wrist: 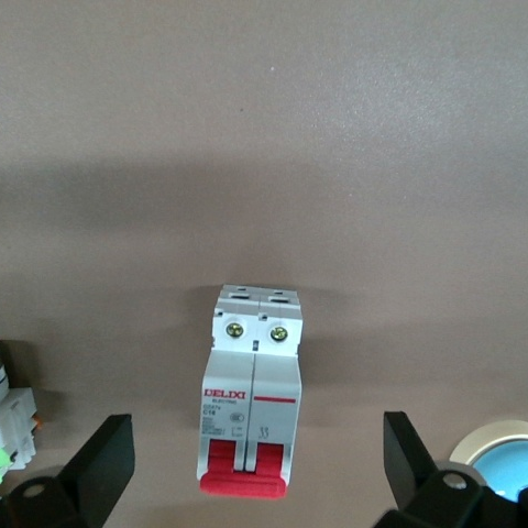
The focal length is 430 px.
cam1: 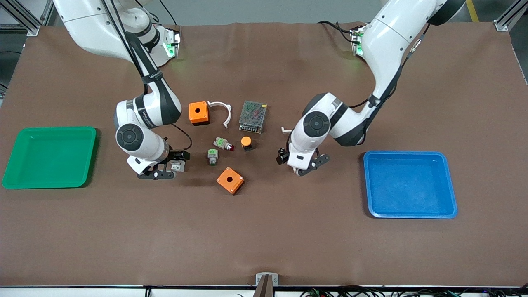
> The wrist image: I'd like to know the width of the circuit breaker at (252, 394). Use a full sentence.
For the circuit breaker at (252, 394), the width is 0.036 m.
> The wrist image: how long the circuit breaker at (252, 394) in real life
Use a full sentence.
The longest visible dimension of the circuit breaker at (252, 394) is 0.088 m.
